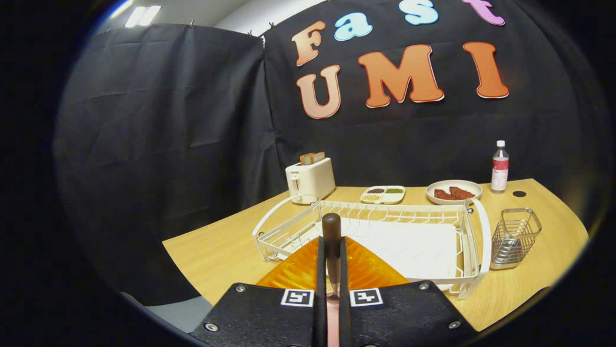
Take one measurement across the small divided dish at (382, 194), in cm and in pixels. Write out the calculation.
Physical span ≈ 15.2 cm
Edge pixels: (361, 195), (404, 195)
Span in the image = 404 - 361 = 43 px
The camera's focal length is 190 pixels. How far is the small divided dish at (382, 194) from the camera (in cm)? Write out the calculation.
Distance = focal length * physical span / span in the image = 190 * 15.2 / 43 = 67.2 cm
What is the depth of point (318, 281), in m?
0.082
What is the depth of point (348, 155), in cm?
92.2
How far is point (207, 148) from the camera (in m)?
0.851
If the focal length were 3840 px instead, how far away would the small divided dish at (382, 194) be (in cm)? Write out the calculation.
Distance = focal length * physical span / span in the image = 3840 * 15.2 / 43 = 1357.4 cm
